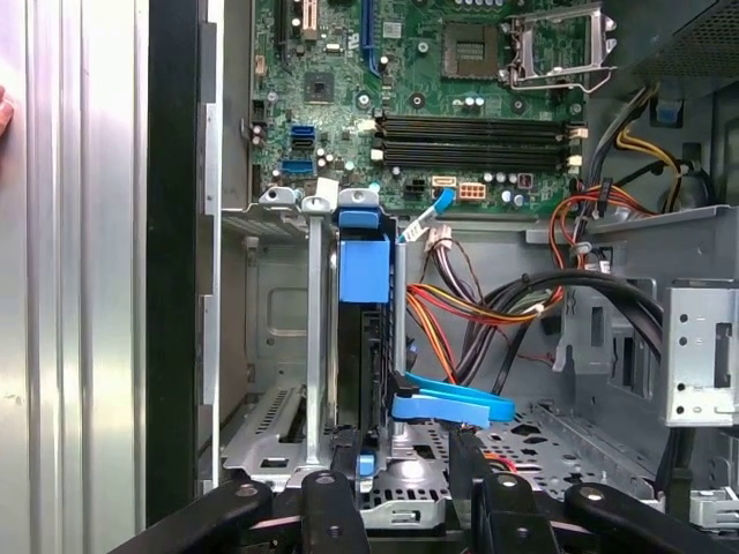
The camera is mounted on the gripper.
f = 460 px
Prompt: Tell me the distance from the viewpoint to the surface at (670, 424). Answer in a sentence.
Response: The surface at (670, 424) appears at a camera distance of 19.9 centimeters.

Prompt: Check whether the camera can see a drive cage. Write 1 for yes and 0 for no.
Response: 1

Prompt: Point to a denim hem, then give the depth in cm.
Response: This photo doesn't show any denim hem.

